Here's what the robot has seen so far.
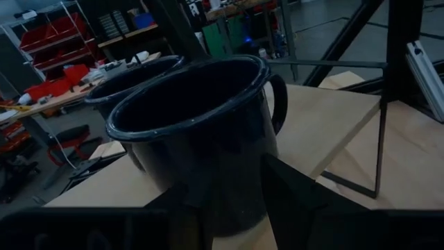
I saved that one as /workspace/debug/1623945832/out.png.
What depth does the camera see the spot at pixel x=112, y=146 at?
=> 646 mm.
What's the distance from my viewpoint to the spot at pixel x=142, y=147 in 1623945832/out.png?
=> 107 mm.
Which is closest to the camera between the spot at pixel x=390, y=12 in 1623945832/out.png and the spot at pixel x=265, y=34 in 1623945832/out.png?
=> The spot at pixel x=390, y=12 in 1623945832/out.png.
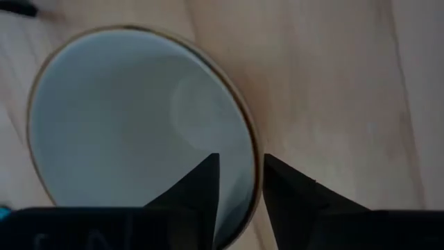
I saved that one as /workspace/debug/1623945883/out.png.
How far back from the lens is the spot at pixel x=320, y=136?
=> 177 mm.
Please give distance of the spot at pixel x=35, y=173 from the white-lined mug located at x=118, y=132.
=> 187 mm.
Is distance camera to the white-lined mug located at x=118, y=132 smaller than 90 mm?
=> Nope.
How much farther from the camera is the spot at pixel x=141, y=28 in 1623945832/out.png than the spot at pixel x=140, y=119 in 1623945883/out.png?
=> 3457 mm.
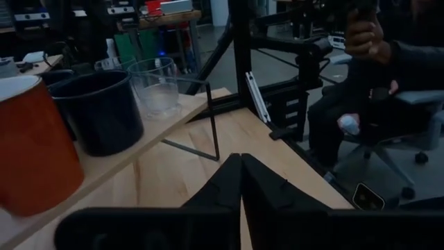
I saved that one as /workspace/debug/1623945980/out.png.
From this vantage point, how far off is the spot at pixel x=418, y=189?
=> 1311 mm.
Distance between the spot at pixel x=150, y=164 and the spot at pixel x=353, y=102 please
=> 1083 mm.
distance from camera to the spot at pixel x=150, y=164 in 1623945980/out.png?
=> 503 mm.
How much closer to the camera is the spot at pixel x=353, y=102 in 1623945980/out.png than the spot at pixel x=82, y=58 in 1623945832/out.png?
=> 2624 mm.
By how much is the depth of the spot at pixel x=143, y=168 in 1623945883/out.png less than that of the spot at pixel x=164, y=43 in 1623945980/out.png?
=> 3057 mm.
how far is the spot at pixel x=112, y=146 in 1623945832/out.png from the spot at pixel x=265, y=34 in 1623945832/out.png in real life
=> 2780 mm.
